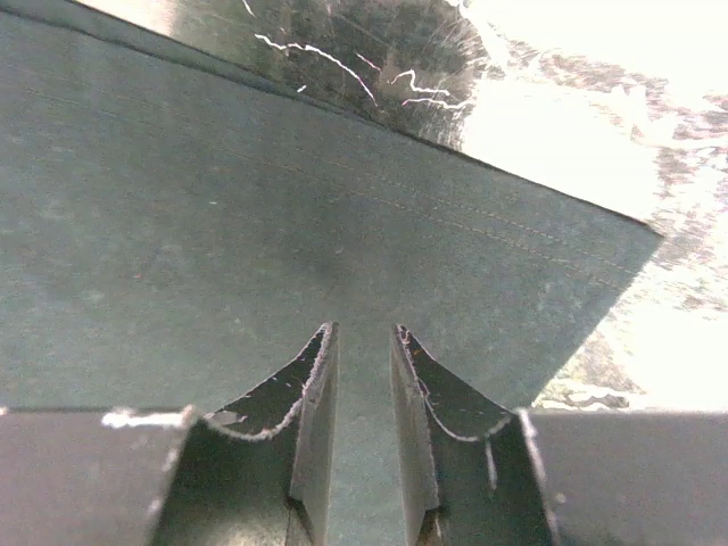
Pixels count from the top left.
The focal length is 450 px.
Q: What's the distance from my viewpoint to the spot at (x=488, y=323)?
(a) 2 inches
(b) 6 inches
(c) 3 inches
(d) 1 inch
A: (b)
Q: how far away is the spot at (x=26, y=290) from the camera in this shot
(a) 25 inches
(b) 13 inches
(c) 7 inches
A: (c)
Q: The spot at (x=399, y=117) vs the spot at (x=430, y=340), which is nearer the lens?
(a) the spot at (x=399, y=117)
(b) the spot at (x=430, y=340)
A: (a)
Q: I want to know how far the spot at (x=17, y=362) is from the camera.
(a) 13 inches
(b) 5 inches
(c) 8 inches
A: (c)
Q: From where this photo was taken, how far away is the spot at (x=522, y=24)?
(a) 8 inches
(b) 5 inches
(c) 3 inches
A: (b)
Q: Please report the distance between the lens and the spot at (x=611, y=138).
(a) 5 inches
(b) 3 inches
A: (a)
Q: What is the distance between the spot at (x=611, y=138) and the spot at (x=430, y=340), measured point to point? No need to be exact.
A: 4 inches.
